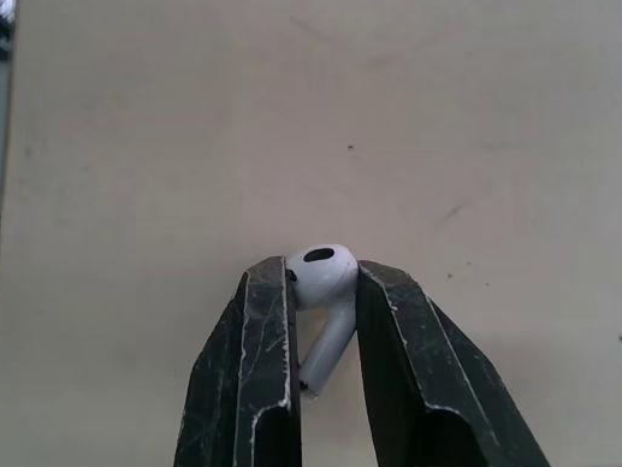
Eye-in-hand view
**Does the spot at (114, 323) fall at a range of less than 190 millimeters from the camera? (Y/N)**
Y

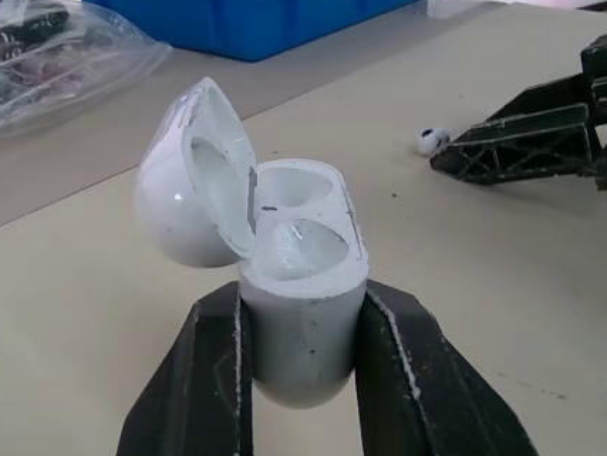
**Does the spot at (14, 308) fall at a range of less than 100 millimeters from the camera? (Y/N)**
N

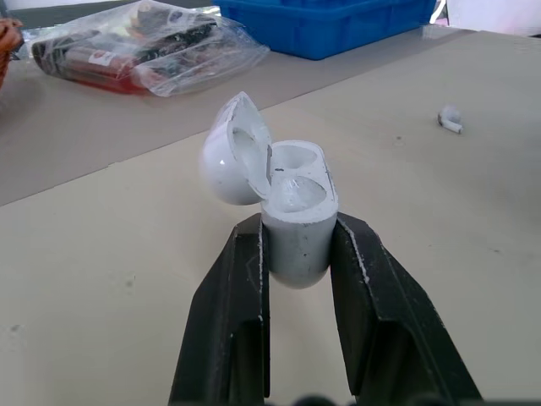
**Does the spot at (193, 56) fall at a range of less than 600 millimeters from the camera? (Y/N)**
Y

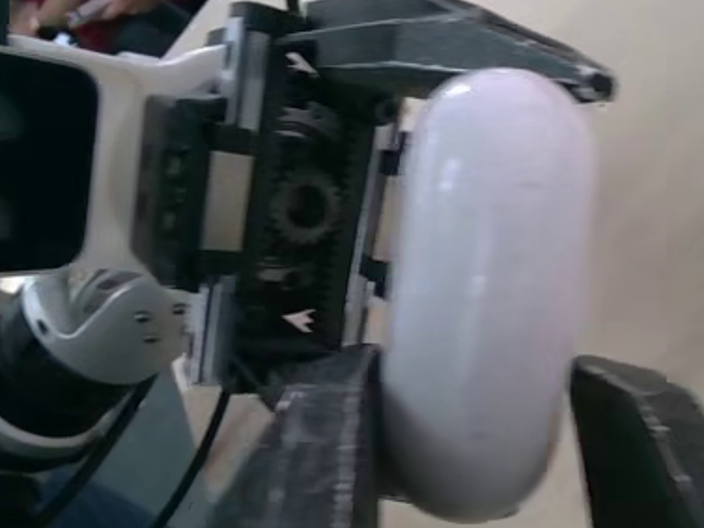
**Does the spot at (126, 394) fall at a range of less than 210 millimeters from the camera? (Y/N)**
N

